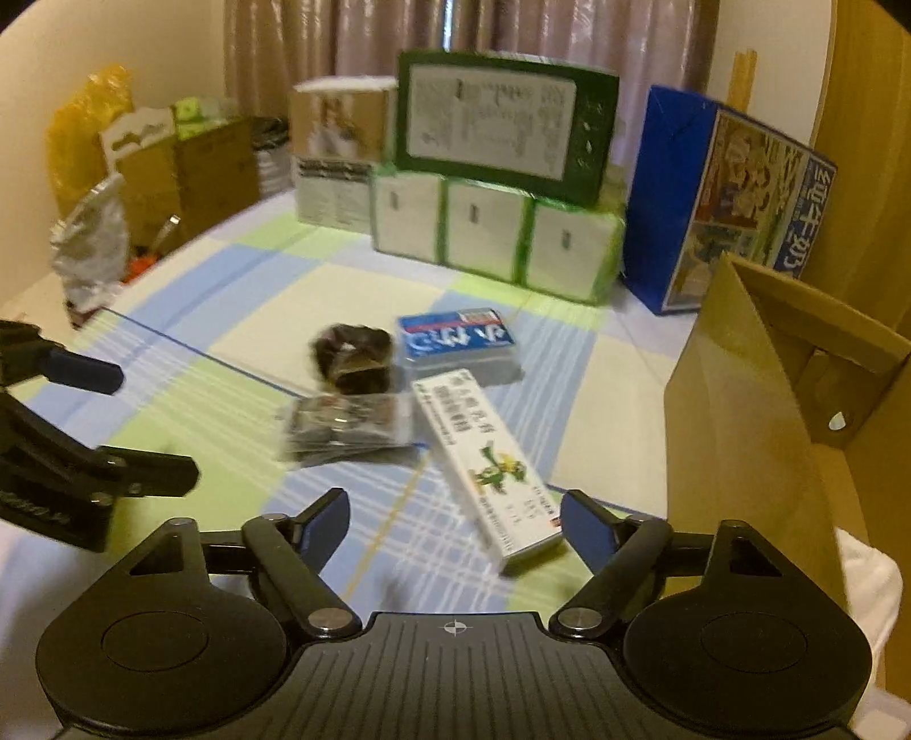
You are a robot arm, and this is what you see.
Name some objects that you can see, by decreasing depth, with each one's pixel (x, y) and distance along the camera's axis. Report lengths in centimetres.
1. white rectangular box: [334, 194], 46.3 cm
2. white rectangular box: [407, 215], 41.1 cm
3. brown white cardboard box: [350, 119], 39.0 cm
4. white rectangular box: [485, 222], 38.8 cm
5. green box: [534, 125], 31.3 cm
6. blue milk carton box: [710, 180], 30.1 cm
7. blue clear plastic box: [478, 341], 29.8 cm
8. clear plastic packet: [321, 428], 24.6 cm
9. white rectangular box: [516, 517], 20.7 cm

